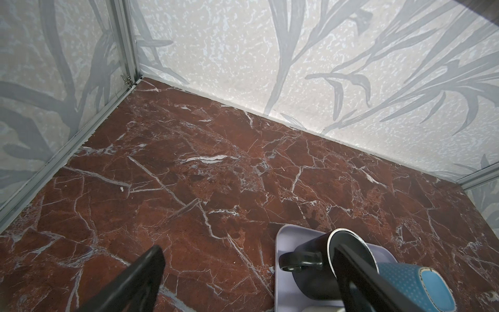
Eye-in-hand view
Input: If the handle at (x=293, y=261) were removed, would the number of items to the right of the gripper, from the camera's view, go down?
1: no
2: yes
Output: 2: yes
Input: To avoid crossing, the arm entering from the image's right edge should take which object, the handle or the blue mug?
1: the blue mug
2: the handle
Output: 1: the blue mug
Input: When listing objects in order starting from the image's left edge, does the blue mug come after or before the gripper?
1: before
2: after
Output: 2: after
